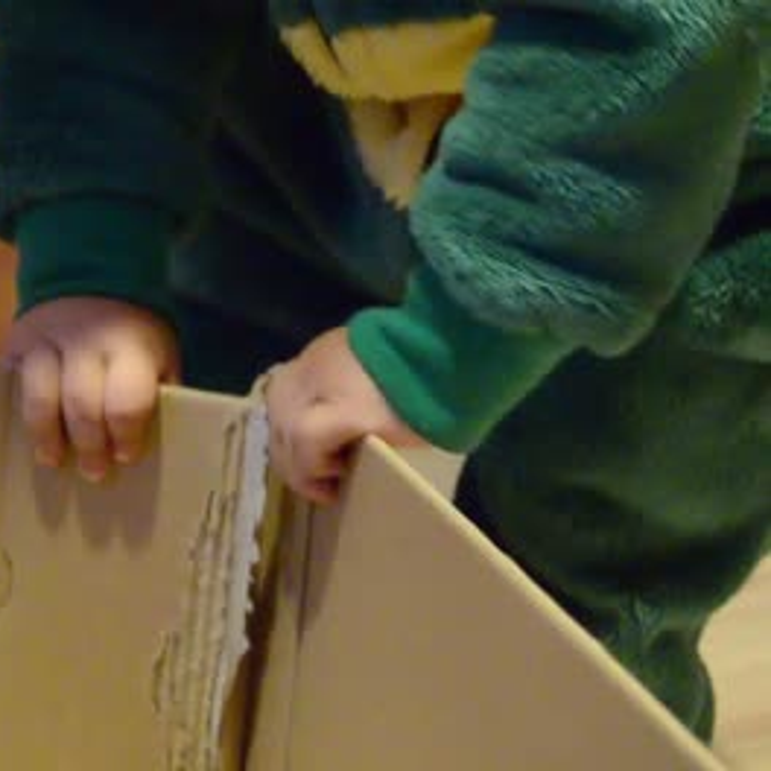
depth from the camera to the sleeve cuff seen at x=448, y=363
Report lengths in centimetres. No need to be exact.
approximately 101 centimetres
